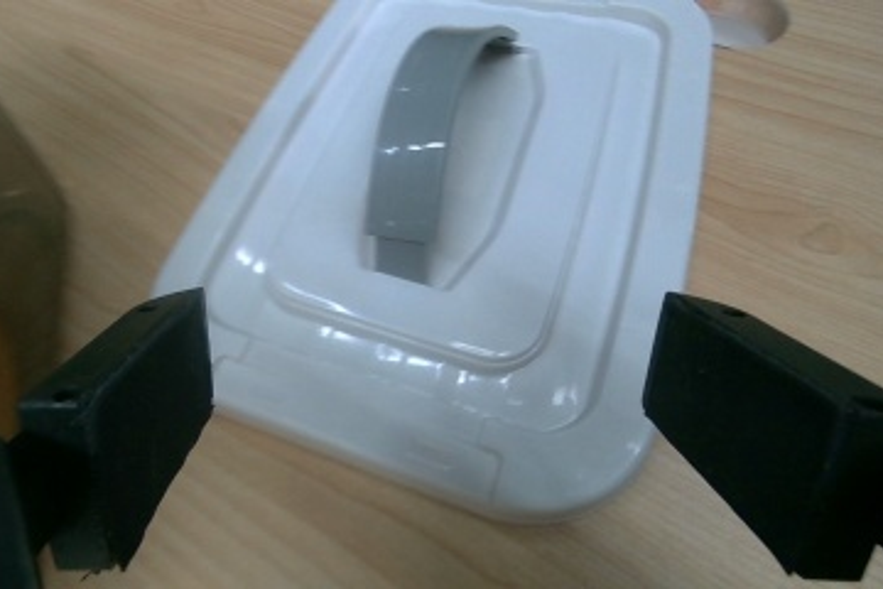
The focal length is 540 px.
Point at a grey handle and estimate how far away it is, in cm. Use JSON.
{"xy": [432, 141], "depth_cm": 16.5}
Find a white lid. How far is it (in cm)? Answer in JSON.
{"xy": [445, 258], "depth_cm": 18.1}
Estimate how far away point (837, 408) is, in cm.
6.3
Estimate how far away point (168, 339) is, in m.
0.081
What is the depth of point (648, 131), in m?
0.200
